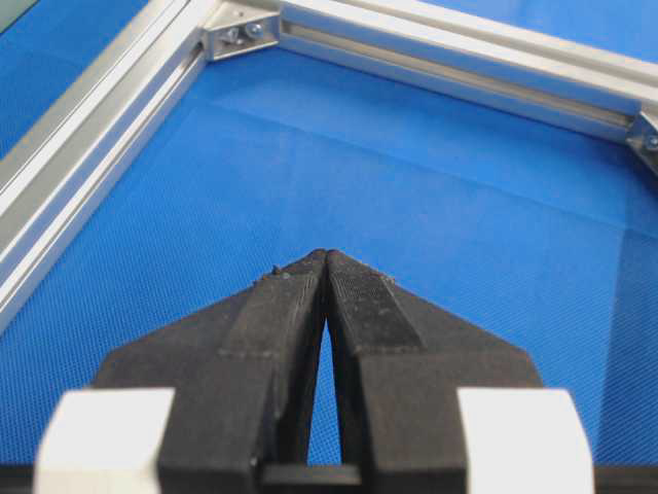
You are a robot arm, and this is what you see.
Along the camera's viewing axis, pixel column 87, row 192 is 270 mm out.
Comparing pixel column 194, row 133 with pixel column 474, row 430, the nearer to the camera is pixel column 474, row 430.
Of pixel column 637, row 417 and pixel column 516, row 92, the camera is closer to pixel column 637, row 417.
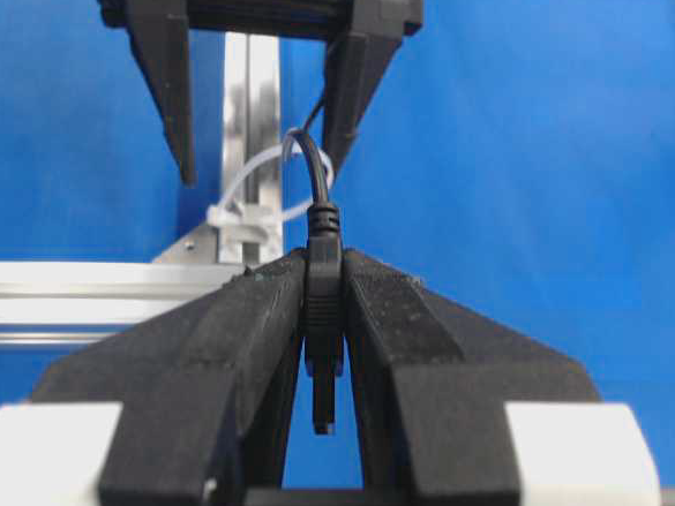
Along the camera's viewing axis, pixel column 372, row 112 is 440 mm out.
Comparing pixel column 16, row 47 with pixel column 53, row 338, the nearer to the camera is pixel column 53, row 338.
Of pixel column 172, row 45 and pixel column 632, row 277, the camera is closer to pixel column 172, row 45.
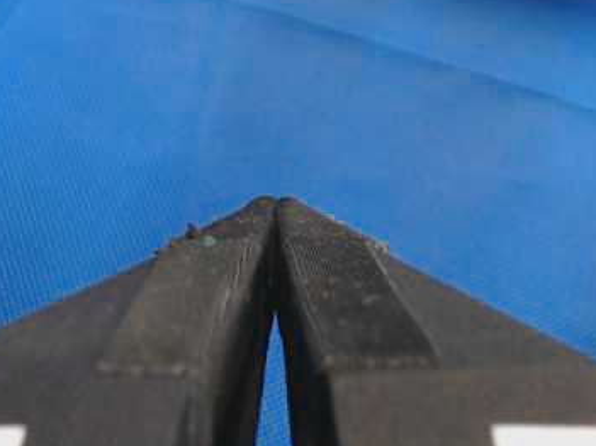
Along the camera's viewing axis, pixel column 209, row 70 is 295 mm out.
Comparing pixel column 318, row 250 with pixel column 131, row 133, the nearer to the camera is pixel column 318, row 250.
